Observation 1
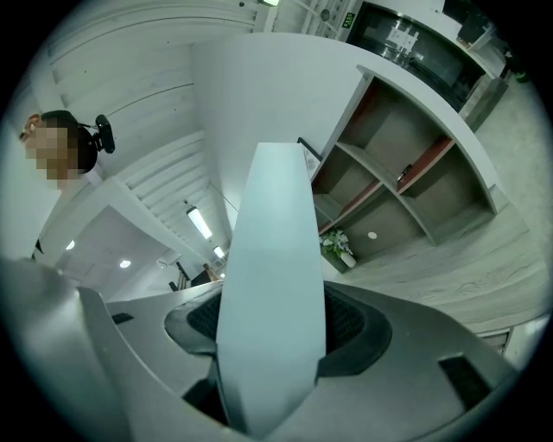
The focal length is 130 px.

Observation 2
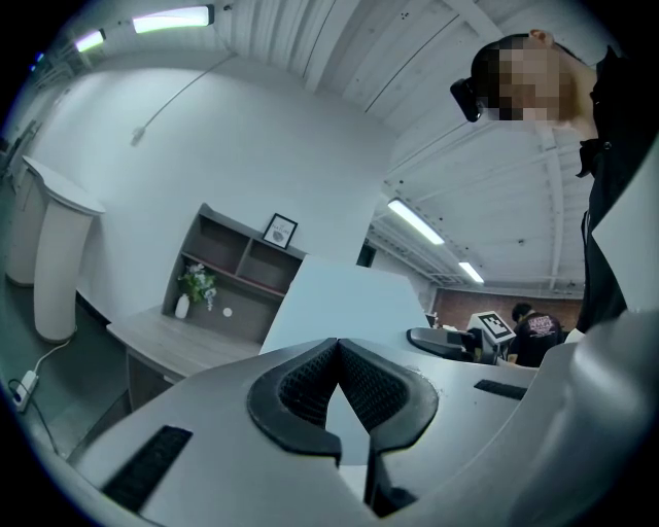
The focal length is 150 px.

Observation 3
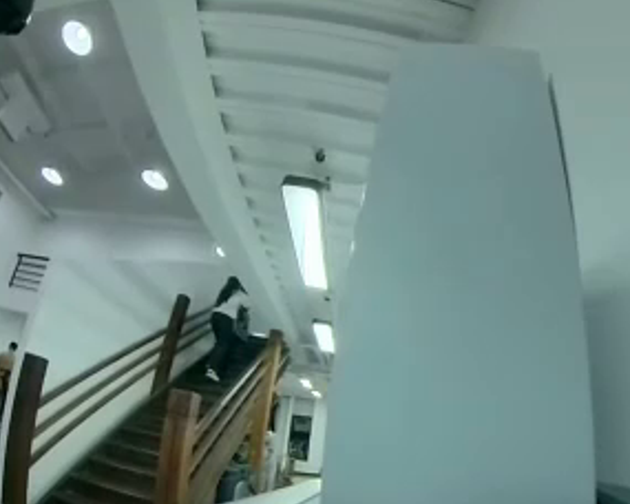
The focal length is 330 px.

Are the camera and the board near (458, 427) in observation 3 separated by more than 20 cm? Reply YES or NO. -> NO
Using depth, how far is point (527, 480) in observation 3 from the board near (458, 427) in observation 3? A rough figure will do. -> 2 cm
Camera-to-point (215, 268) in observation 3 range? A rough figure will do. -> 555 cm
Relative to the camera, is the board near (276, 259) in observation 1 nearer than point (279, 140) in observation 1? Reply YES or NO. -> YES
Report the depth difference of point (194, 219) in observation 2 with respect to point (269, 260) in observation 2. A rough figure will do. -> -27 cm
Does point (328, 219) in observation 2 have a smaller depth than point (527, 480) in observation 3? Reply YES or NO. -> NO
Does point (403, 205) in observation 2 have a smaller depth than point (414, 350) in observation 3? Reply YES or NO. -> NO
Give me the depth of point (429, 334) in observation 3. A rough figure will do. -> 8 cm
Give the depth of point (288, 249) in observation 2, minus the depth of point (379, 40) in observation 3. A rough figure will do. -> -43 cm
